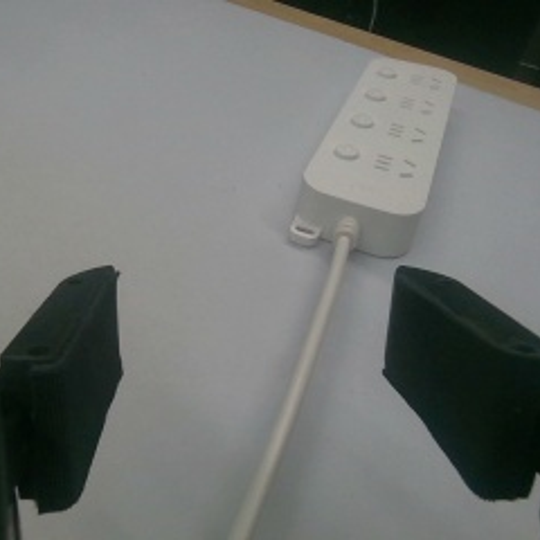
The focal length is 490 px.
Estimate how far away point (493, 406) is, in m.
0.071
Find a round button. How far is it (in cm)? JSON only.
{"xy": [347, 151], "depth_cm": 28.3}
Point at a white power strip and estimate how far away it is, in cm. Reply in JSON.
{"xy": [370, 169], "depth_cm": 27.4}
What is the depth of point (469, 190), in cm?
31.7
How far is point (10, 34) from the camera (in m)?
0.484
